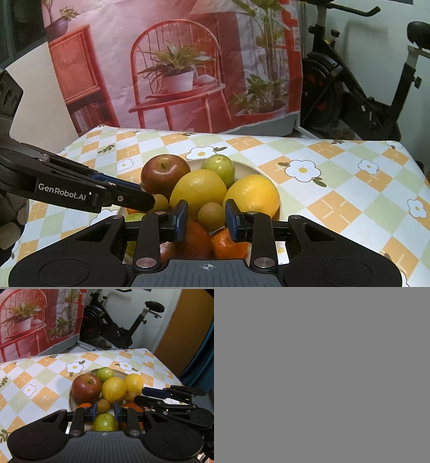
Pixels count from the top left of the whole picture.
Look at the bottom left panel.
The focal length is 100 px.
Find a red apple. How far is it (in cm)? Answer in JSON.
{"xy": [86, 387], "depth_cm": 18.6}
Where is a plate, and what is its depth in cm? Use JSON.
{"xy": [70, 400], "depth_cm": 19.6}
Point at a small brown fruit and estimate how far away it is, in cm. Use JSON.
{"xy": [103, 406], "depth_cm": 17.9}
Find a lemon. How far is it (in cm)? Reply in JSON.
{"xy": [113, 390], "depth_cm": 20.2}
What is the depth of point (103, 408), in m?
0.178
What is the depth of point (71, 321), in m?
0.884
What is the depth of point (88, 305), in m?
0.945
